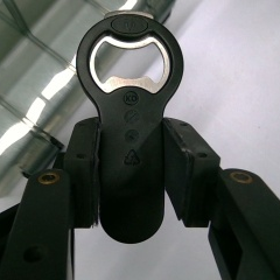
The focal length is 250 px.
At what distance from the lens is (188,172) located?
77 mm

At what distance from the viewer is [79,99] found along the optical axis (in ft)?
0.55

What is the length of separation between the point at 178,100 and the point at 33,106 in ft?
0.32

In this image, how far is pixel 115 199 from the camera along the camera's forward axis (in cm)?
9.1

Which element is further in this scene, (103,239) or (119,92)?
(103,239)

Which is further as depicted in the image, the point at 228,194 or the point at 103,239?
the point at 103,239

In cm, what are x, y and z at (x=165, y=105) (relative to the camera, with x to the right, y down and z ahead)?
(0.9, -1.3, 9.5)

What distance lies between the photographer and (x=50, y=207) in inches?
2.32

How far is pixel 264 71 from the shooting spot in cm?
18.9

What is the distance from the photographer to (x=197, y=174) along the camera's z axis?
7.7 cm

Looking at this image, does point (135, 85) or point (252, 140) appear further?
point (252, 140)

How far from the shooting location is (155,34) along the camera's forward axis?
0.10 metres

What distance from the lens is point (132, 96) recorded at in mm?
92

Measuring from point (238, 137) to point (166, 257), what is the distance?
9.3 centimetres

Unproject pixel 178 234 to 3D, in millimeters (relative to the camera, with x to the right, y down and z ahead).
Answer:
(24, 60, 164)

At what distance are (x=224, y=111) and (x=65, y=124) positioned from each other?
10.9cm

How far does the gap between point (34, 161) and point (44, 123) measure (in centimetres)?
4.1
